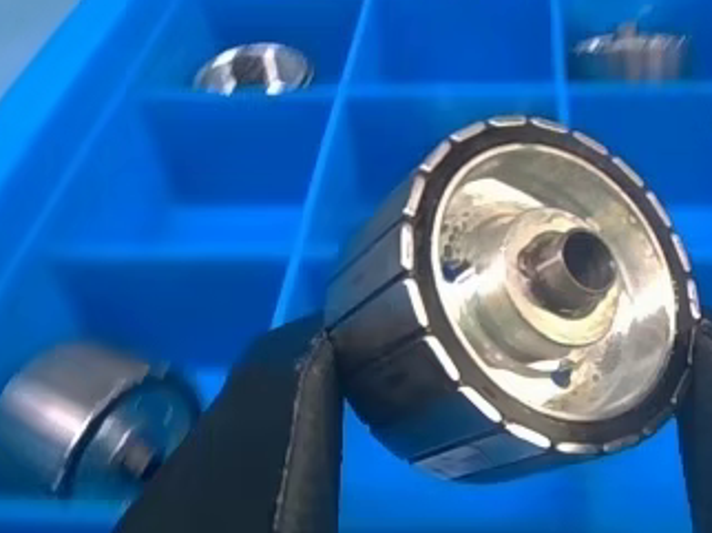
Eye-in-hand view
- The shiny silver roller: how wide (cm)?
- Roughly 4.3 cm.
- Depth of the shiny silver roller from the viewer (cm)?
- That's 9.2 cm.
